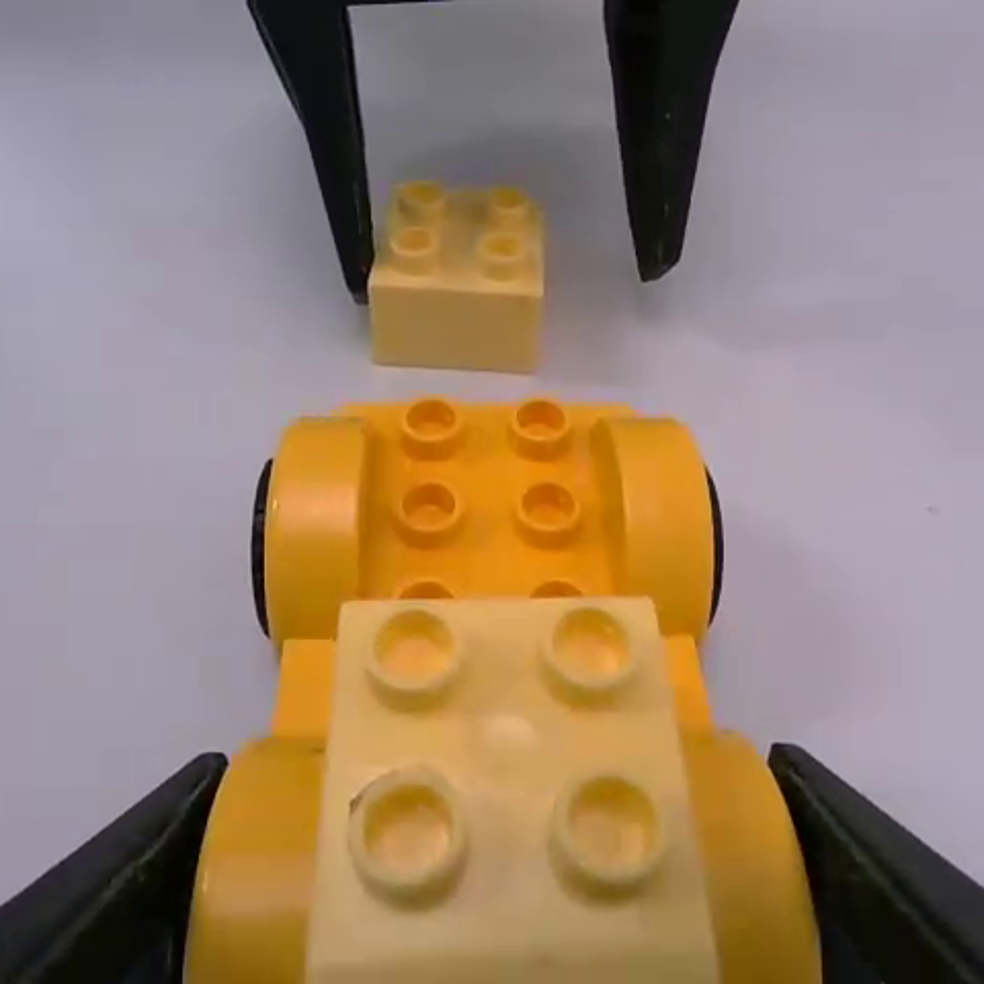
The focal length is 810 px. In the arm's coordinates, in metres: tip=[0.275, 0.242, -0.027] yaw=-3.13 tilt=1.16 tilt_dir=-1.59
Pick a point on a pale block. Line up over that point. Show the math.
Pale block: at (509, 716)
Where the gripper would land: (502, 796)
Error right in the image ≈ -0.001 m
Error up in the image ≈ -0.003 m
Image right, in the arm's axes = (cos(yaw), sin(yaw)) = (cos(-3.13), sin(-3.13)) = (-1.000, -0.012)
Image up, in the arm's axes = (-sin(yaw), cos(yaw)) = (0.012, -1.000)
Move = error right × image right + error up × image up = -0.001 × (-1.000, -0.012) + (-0.003) × (0.012, -1.000) = (0.001, 0.003) m
New position = tip + move = (0.275, 0.242) + (0.001, 0.003) = (0.276, 0.245) m
Length of the move = √(0.001² + 0.003²) = 0.003 m
Lined up already (within 0.02 m)? 0.003 < 0.02, so yes
